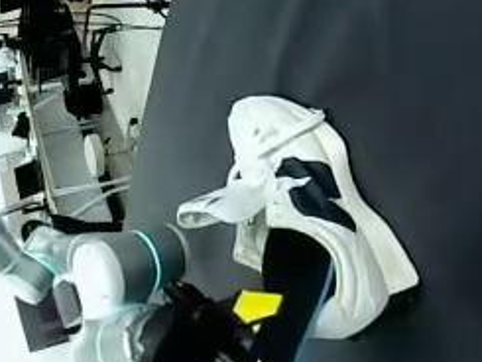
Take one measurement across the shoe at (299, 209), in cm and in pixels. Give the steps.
Actual size ~ 20.9 cm
Edge pixels: (237, 157), (399, 292)
Apparent size = sqrt((399 - 237)**2 + (292 - 157)**2) = 211 px
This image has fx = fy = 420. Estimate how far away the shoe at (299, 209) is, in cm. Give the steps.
Distance = focal length * actual size / apparent size = 420 * 20.9 / 211 = 41.6 cm
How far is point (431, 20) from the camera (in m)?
0.270
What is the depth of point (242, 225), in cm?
40.5
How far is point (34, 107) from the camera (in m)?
3.965
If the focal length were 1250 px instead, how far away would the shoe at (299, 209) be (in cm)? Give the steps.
Distance = focal length * actual size / apparent size = 1250 * 20.9 / 211 = 123.8 cm
